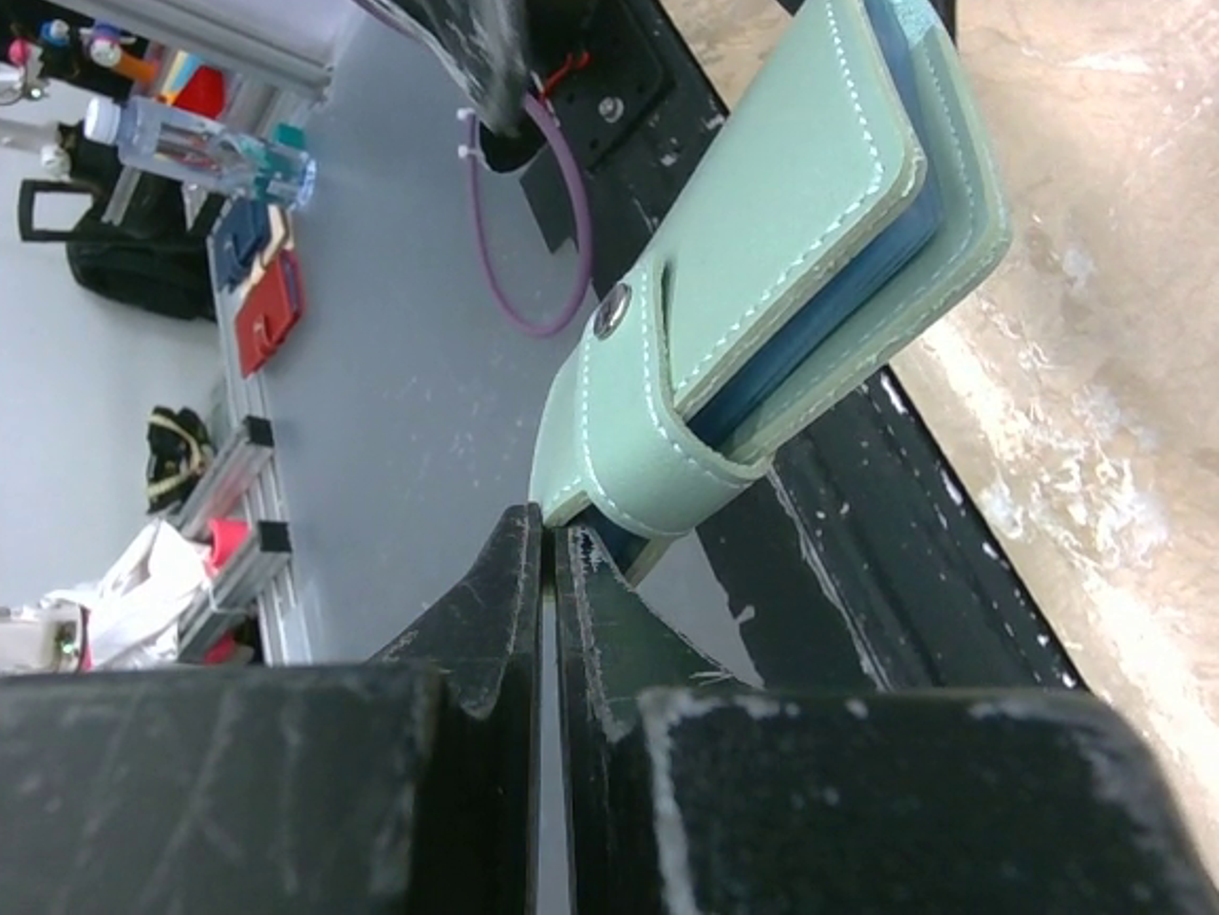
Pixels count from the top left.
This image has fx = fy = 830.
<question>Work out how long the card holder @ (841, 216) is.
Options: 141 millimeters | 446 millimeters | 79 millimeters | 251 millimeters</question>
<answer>79 millimeters</answer>
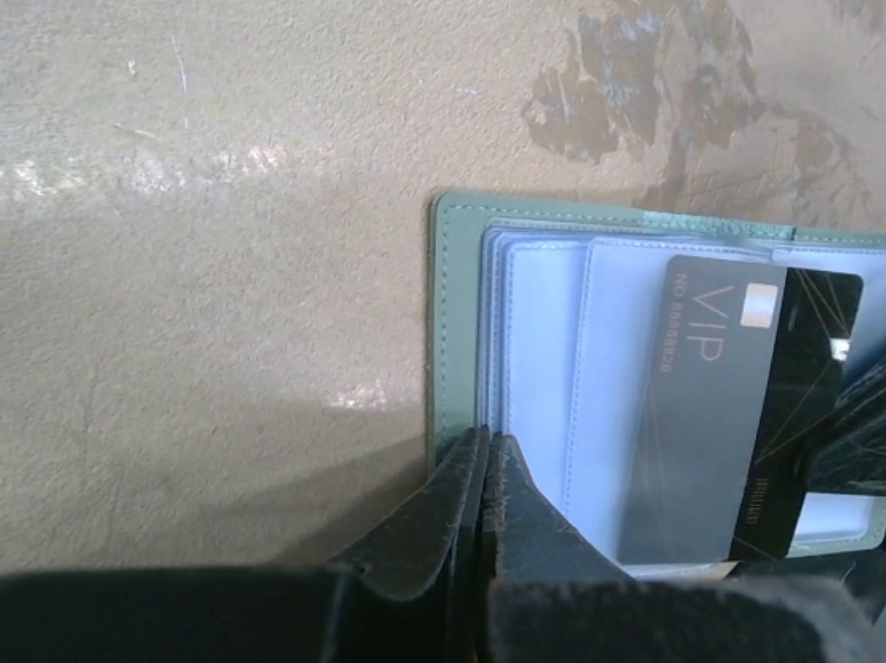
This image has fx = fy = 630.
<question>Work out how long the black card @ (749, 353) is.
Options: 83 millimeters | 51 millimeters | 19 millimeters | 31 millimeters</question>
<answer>83 millimeters</answer>
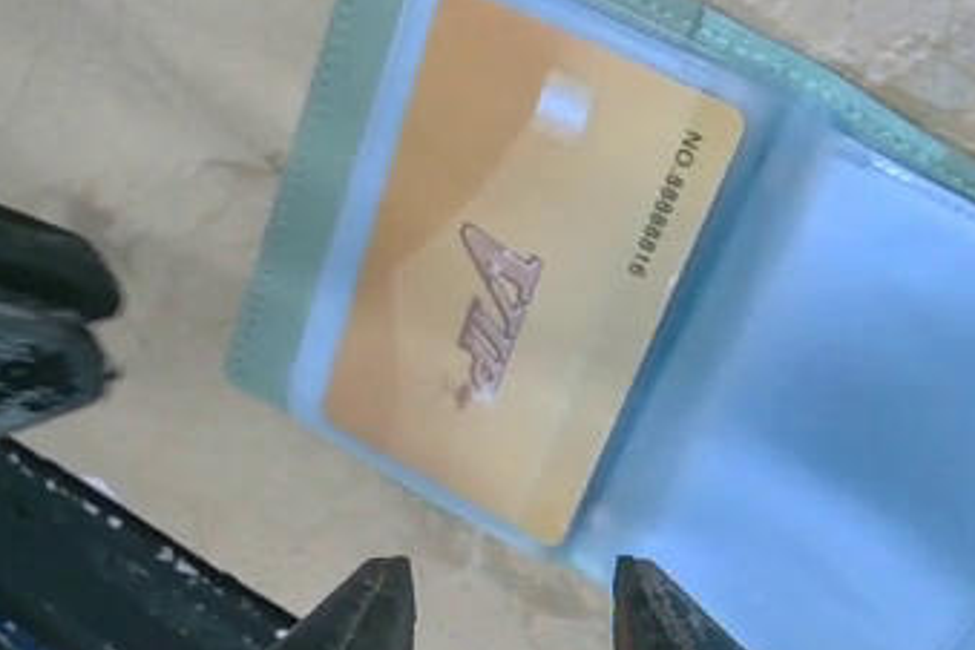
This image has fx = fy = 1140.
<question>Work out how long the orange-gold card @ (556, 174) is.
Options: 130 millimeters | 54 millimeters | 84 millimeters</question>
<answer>84 millimeters</answer>
